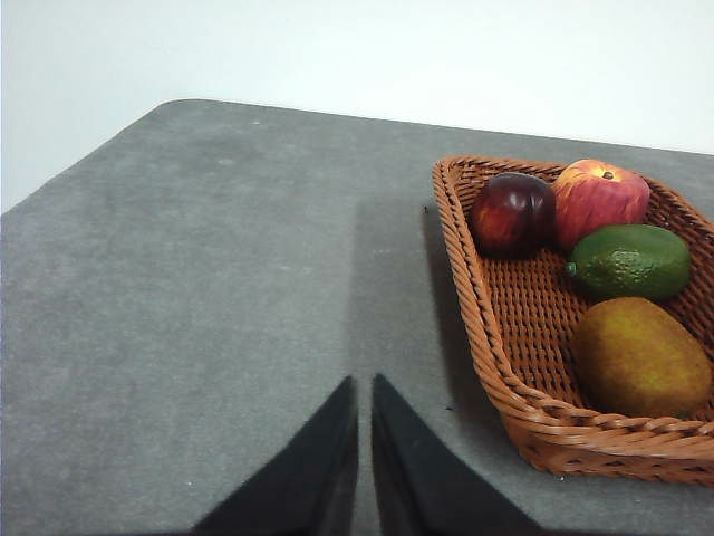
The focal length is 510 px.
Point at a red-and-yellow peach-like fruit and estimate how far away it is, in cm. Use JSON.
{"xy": [601, 200], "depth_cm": 35.9}
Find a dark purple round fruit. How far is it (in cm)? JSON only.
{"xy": [512, 213], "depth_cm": 36.0}
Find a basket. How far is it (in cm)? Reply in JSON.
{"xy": [502, 370], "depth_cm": 21.0}
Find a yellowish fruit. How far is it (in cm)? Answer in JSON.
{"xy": [642, 355], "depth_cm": 24.3}
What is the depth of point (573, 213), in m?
0.37
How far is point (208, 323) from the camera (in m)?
0.31
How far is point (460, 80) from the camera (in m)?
0.67
